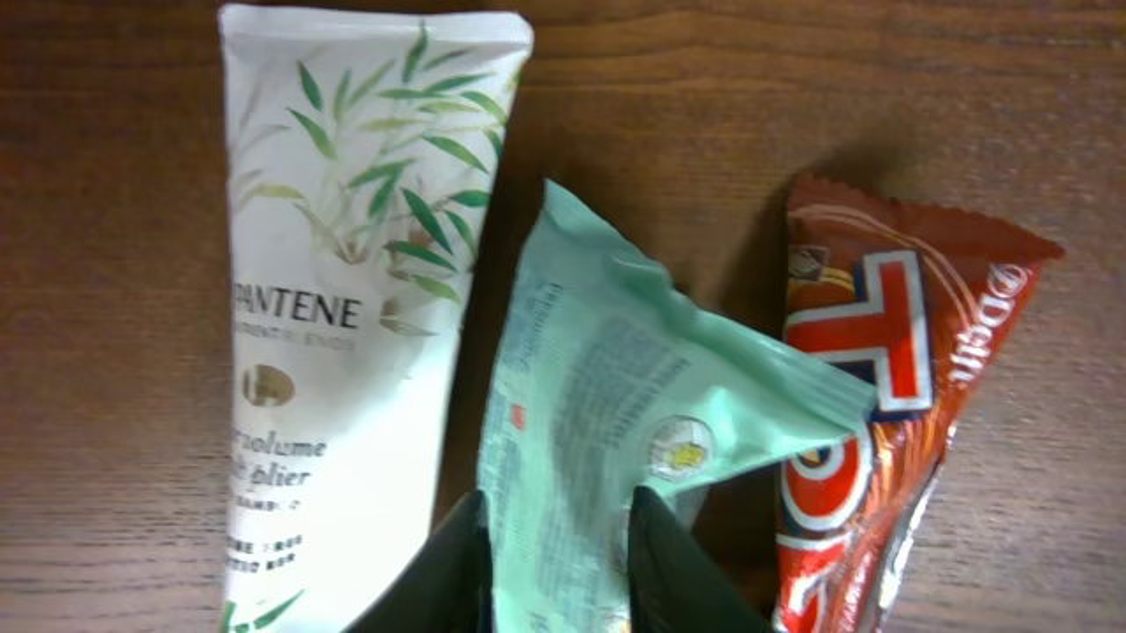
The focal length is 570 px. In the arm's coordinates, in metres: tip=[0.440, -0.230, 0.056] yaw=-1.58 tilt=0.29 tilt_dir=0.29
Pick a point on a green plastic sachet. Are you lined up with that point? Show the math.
Green plastic sachet: at (651, 396)
Spot straight below the gripper: (562, 501)
Gap right in the image ≈ 0.015 m
Gap up in the image ≈ 0.020 m
Image right, in the arm's axes = (cos(yaw), sin(yaw)) = (cos(-1.58), sin(-1.58)) = (-0.009, -1.000)
Image up, in the arm's axes = (-sin(yaw), cos(yaw)) = (1.000, -0.009)
Move = gap right × image right + gap up × image up = 0.015 × (-0.009, -1.000) + 0.020 × (1.000, -0.009) = (0.020, -0.015) m
Target = tip + move = (0.440, -0.230) + (0.020, -0.015) = (0.460, -0.245) m
Distance to move = √(0.020² + (-0.015)²) = 0.025 m
Lined up (within 0.02 m)? 0.025 ≥ 0.02, so no
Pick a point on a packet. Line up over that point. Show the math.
Packet: at (912, 273)
Spot straight below the gripper: (562, 501)
Gap right in the image ≈ 0.069 m
Gap up in the image ≈ 0.040 m
Image right, in the arm's axes = (cos(yaw), sin(yaw)) = (cos(-1.58), sin(-1.58)) = (-0.009, -1.000)
Image up, in the arm's axes = (-sin(yaw), cos(yaw)) = (1.000, -0.009)
Move = gap right × image right + gap up × image up = 0.069 × (-0.009, -1.000) + 0.040 × (1.000, -0.009) = (0.039, -0.069) m
Target = tip + move = (0.440, -0.230) + (0.039, -0.069) = (0.479, -0.299) m
Distance to move = √(0.039² + (-0.069)²) = 0.079 m
Lined up already (within 0.02 m)? 0.079 ≥ 0.02, so no
